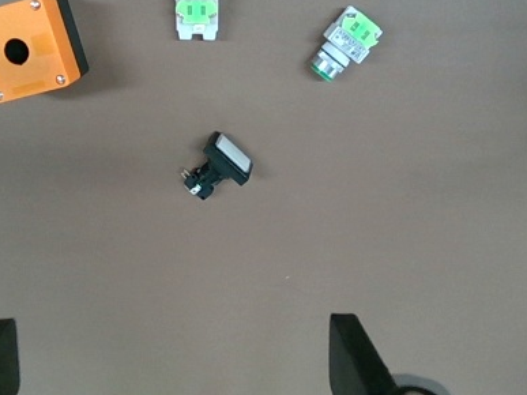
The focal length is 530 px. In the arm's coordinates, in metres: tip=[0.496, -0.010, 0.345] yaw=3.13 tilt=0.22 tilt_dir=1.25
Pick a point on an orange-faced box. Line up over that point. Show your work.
Orange-faced box: at (25, 41)
Where the gripper would land: (223, 84)
Offset right in the picture ≈ -0.161 m
Offset up in the picture ≈ 0.051 m
Picture right, in the arm's axes = (cos(yaw), sin(yaw)) = (cos(3.13), sin(3.13)) = (-1.000, 0.012)
Picture up, in the arm's axes = (-sin(yaw), cos(yaw)) = (-0.012, -1.000)
Move = offset right * picture right + offset up * picture up = -0.161 * (-1.000, 0.012) + 0.051 * (-0.012, -1.000) = (0.160, -0.053) m
New position = tip + move = (0.496, -0.010) + (0.160, -0.053) = (0.656, -0.063) m
Distance to move = sqrt(0.160^2 + (-0.053)^2) = 0.169 m
Lined up before the move (within 0.02 m)? 0.169 >= 0.02, so no
